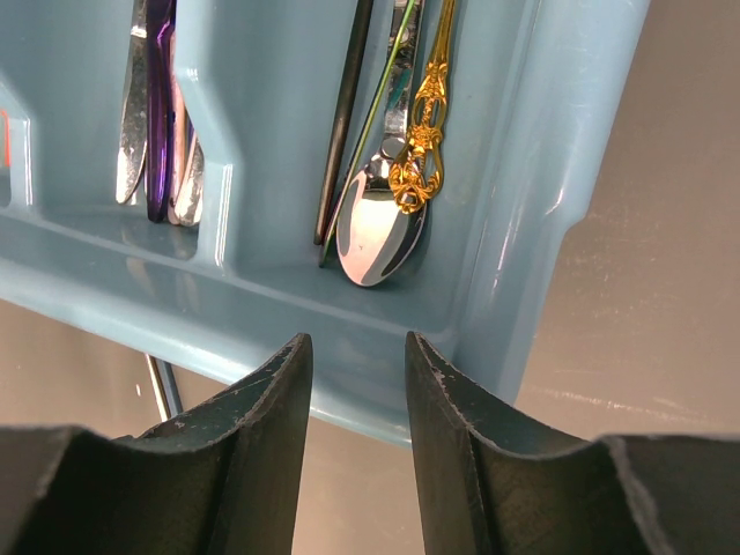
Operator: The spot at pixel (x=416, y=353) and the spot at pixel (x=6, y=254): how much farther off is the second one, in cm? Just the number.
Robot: 7.5
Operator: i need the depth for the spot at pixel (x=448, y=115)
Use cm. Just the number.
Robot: 20.2
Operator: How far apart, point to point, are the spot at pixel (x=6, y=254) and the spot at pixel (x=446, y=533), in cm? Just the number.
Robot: 22.0
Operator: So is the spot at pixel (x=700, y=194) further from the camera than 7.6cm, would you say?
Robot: yes
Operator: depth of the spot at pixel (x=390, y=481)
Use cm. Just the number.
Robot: 26.0
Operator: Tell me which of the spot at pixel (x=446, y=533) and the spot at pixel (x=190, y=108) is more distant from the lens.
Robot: spot at pixel (x=190, y=108)
